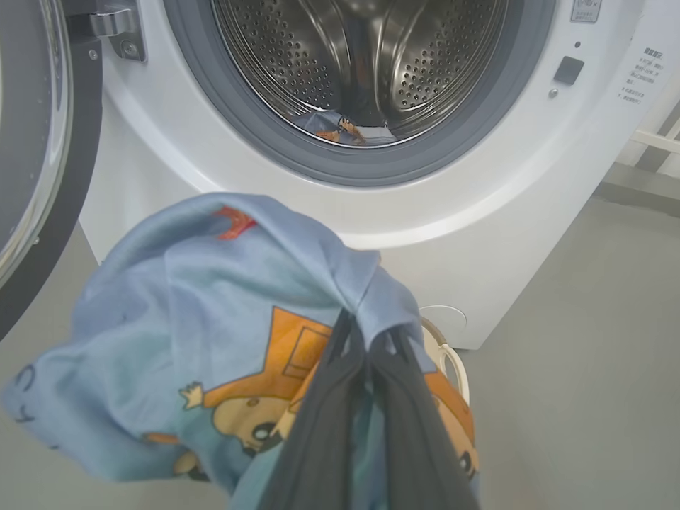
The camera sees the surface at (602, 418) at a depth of 51.1 cm.
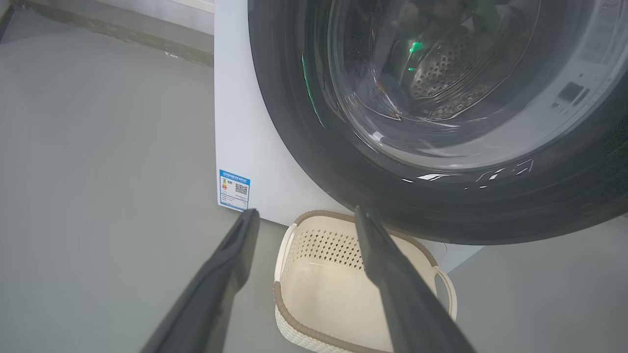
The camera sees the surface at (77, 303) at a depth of 34.9 cm.
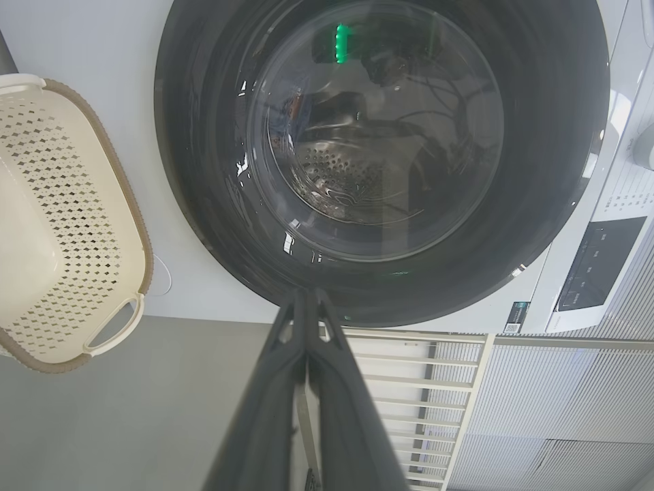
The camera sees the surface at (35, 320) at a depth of 39.7 cm.
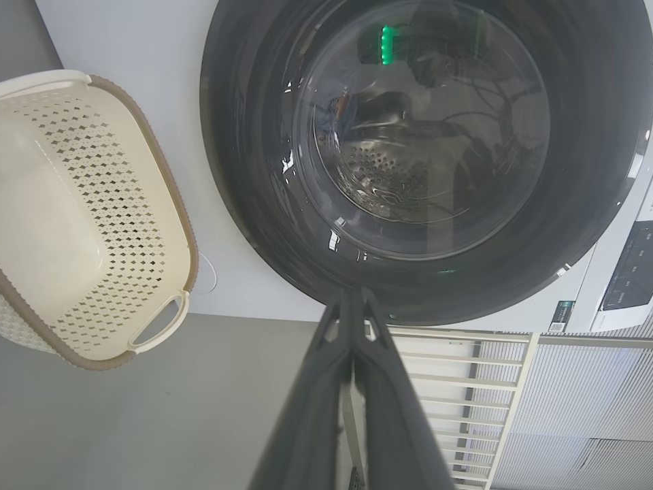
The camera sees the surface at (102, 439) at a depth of 49.9 cm.
